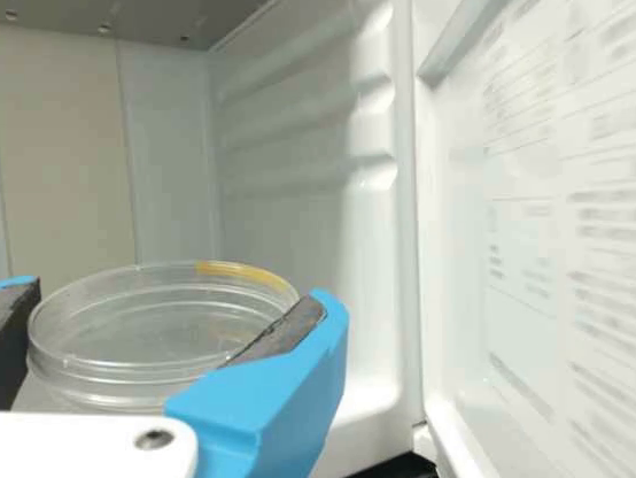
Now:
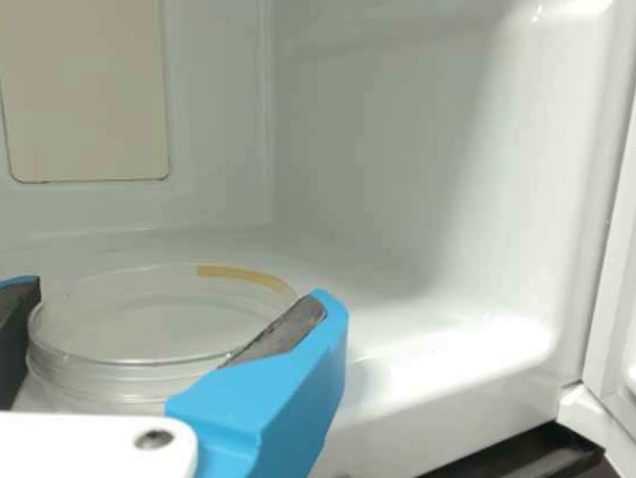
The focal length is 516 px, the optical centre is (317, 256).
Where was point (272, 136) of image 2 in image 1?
[220, 256]
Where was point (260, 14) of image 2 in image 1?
[205, 171]
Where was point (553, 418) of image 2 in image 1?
[411, 449]
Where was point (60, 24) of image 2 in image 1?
[57, 195]
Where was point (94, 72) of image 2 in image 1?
[82, 225]
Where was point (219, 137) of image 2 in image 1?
[178, 261]
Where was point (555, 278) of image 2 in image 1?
[393, 351]
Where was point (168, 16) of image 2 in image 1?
[136, 181]
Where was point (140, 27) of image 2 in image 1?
[116, 190]
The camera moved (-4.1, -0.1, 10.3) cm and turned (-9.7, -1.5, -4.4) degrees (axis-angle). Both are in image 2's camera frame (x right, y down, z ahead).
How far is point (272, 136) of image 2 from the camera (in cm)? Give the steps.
Match in image 1: (220, 256)
Lens distortion: small
Corrected for the turn = (220, 256) rotated by (9.7, 1.5, 4.4) degrees = (236, 161)
Shift in x = 236 − 272 = -36 px
Pixels from centre = 236 − 317 = -81 px
Depth = (focal length × move right − pixels from centre × move ahead) ÷ shift = (516 × (-4.1) − (-81) × 10.3) ÷ (-36) = (-2115.6 − (-834.3)) ÷ (-36) = -1281.3 ÷ (-36) = 35.6 cm
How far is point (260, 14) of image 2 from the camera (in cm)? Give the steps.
Match in image 1: (205, 171)
Lens distortion: small
Corrected for the turn = (205, 171) rotated by (9.7, 1.5, 4.4) degrees = (225, 70)
Shift in y = 70 − 14 = 56 px
Pixels from centre = 70 − 256 = -186 px
Depth = (focal length × move down − pixels from centre × move ahead) ÷ shift = (516 × (-0.1) − (-186) × 10.3) ÷ 56 = (-51.6 − (-1915.8)) ÷ 56 = 1864.2 ÷ 56 = 33.3 cm
